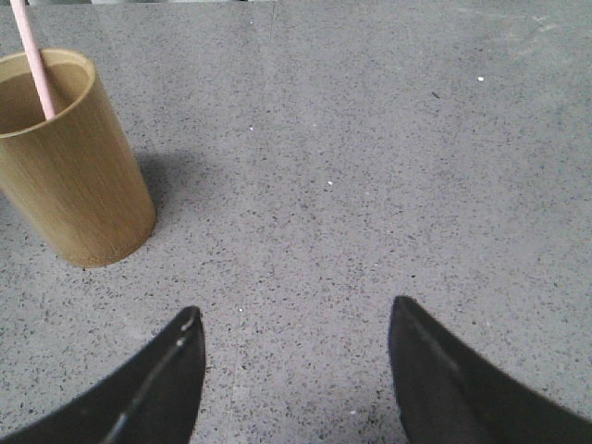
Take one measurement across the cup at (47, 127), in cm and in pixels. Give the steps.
True size ~ 14.6 cm
Edge pixels: (16, 54), (106, 264)
Apparent size = sqrt((106 - 16)**2 + (264 - 54)**2) = 228 px
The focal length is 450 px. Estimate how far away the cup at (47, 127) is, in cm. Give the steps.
Depth = focal length * true size / apparent size = 450 * 14.6 / 228 = 28.8 cm
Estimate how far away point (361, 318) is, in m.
0.302
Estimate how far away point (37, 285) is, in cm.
32.6
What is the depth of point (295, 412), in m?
0.268
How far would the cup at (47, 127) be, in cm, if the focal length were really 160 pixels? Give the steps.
Depth = focal length * true size / apparent size = 160 * 14.6 / 228 = 10.2 cm
